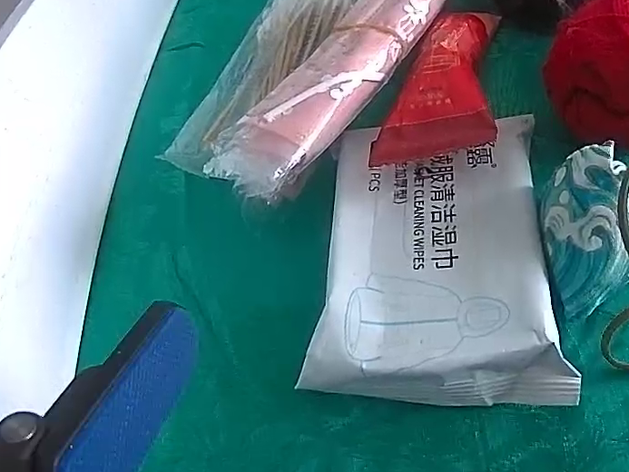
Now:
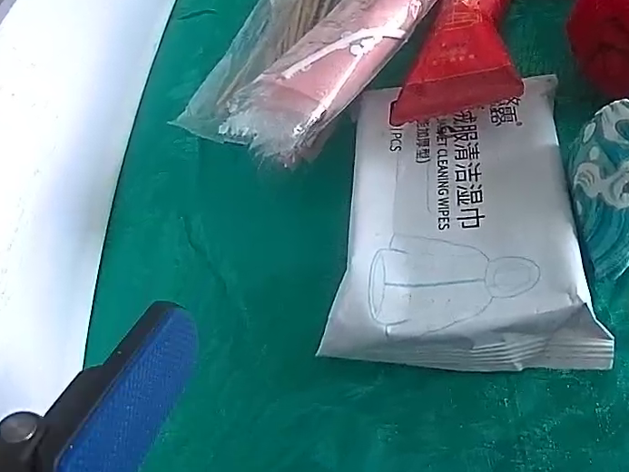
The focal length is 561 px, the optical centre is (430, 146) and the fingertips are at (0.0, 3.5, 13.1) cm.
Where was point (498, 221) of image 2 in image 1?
[471, 262]
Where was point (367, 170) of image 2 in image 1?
[346, 210]
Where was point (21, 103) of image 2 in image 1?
[15, 136]
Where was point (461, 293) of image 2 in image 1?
[434, 332]
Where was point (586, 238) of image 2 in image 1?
[556, 279]
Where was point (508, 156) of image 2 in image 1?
[483, 197]
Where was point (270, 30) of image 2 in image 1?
[255, 67]
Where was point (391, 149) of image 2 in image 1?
[370, 189]
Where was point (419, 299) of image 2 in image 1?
[394, 337]
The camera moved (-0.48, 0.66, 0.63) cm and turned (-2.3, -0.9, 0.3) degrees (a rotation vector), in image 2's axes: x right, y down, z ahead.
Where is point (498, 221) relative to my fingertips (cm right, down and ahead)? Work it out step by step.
In image 1: (471, 262)
Lens distortion: small
Corrected for the turn = (471, 262) rotated by (2.3, 0.9, -0.3) degrees = (480, 239)
Shift in x = 480 - 498 = -18 px
Pixels from centre = 480 - 430 = 50 px
Depth = (focal length * move right - pixels from centre * move ahead) / shift = (561 * (-0.48) - 50 * 0.63) / (-18) = (-269.28 - 31.5) / (-18) = -300.78 / (-18) = 16.7 cm
Right of the camera = (x - centre x) * depth / focal length = (498 - 430) * 16.7 / 561 = 2.0 cm
Down from the camera = (y - centre y) * depth / focal length = (221 - 146) * 16.7 / 561 = 2.2 cm
From the fingertips = (right, down, depth) - fingertips = (2.0, 2.2, 16.7) - (0.0, 3.5, 13.1) = (2.0, -1.3, 3.6) cm
Is that point where the fingertips would close? no
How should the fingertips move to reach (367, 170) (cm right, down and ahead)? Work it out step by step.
In image 1: (346, 210)
Lens distortion: small
Corrected for the turn = (346, 210) rotated by (2.3, 0.9, -0.3) degrees = (356, 188)
Shift in y = 188 - 170 = 18 px
Pixels from centre = 188 - 146 = 42 px
Depth = (focal length * move down - pixels from centre * move ahead) / shift = (561 * 0.66 - 42 * 0.63) / 18 = (370.26 - 26.46) / 18 = 343.8 / 18 = 19.1 cm
Right of the camera = (x - centre x) * depth / focal length = (367 - 430) * 19.1 / 561 = -2.1 cm
Down from the camera = (y - centre y) * depth / focal length = (170 - 146) * 19.1 / 561 = 0.8 cm
From the fingertips = (right, down, depth) - fingertips = (-2.1, 0.8, 19.1) - (0.0, 3.5, 13.1) = (-2.1, -2.7, 6.0) cm
Is that point where the fingertips would close? no
